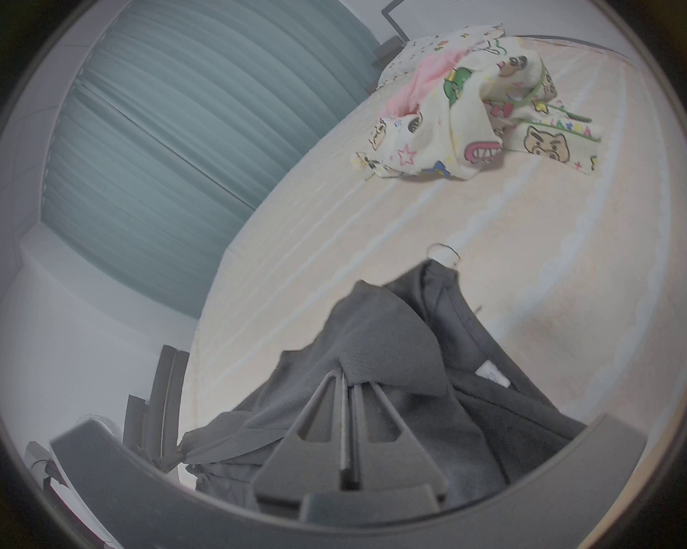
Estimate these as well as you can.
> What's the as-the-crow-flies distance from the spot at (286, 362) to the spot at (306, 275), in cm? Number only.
13.0
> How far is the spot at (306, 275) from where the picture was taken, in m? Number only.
0.281
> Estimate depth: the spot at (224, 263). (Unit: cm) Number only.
101.0
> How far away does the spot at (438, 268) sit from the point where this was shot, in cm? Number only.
13.5
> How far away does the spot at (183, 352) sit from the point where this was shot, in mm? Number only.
1571
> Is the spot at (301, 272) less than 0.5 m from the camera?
Yes
